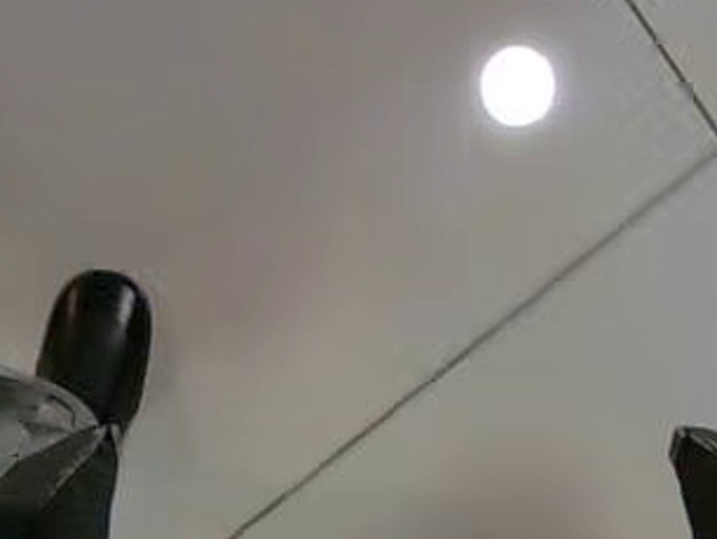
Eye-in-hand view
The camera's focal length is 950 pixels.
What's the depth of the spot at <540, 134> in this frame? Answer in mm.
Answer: 673 mm
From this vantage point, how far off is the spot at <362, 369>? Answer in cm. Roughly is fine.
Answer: 66 cm
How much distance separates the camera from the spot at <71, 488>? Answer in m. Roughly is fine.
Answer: 0.09 m
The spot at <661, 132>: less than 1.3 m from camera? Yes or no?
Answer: yes
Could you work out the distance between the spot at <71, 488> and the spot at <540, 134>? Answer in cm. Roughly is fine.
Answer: 61 cm
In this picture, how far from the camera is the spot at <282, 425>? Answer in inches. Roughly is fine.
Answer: 26 in
